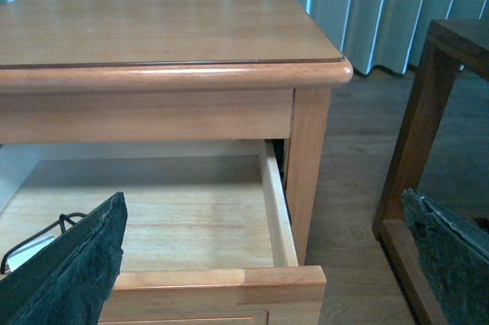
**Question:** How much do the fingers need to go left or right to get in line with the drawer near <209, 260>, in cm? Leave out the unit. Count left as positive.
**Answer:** +3.3

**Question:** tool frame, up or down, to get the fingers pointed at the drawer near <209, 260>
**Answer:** down

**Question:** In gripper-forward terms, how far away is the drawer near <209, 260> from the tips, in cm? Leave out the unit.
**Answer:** 17.2

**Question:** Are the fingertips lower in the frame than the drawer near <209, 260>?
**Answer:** no

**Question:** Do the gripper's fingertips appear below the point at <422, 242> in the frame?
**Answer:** no

